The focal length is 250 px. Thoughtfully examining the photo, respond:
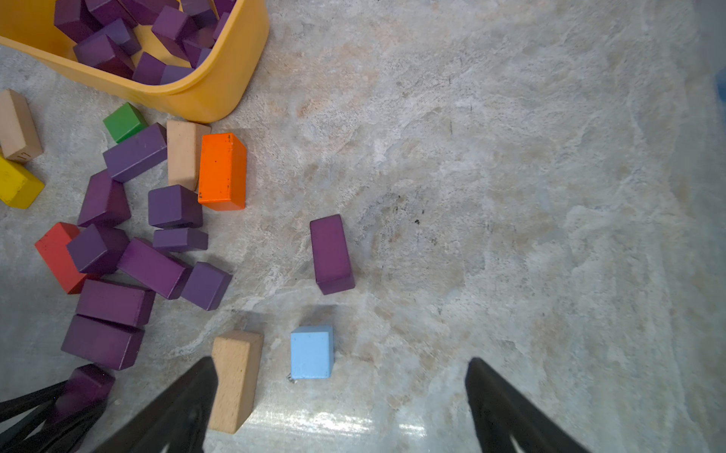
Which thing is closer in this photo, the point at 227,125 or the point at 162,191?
the point at 162,191

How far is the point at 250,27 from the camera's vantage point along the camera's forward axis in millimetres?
243

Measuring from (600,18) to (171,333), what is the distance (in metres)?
0.55

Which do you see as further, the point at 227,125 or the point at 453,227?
the point at 227,125

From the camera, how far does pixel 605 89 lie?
26.7 centimetres

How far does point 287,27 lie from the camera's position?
0.30 meters

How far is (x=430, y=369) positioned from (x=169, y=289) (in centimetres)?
24.9

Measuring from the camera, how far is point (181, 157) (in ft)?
0.85

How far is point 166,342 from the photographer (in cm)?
24.6

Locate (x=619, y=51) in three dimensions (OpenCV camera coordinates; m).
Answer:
(0.294, -0.175, 0.274)

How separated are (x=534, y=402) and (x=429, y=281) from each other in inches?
5.00

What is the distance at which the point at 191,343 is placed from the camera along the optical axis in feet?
0.80

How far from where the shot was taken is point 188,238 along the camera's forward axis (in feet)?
0.76

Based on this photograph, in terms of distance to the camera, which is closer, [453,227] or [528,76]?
[453,227]

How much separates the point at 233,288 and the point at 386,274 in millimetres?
149

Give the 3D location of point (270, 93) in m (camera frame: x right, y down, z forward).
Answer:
(-0.085, -0.138, 0.285)

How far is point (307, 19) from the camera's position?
0.986 feet

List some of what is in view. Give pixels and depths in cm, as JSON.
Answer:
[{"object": "orange block", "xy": [223, 172], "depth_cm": 23.6}, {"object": "storage bin", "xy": [219, 90], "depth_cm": 23.7}, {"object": "light blue cube", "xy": [312, 352], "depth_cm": 20.7}, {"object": "lone purple brick", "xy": [332, 253], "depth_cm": 23.2}]
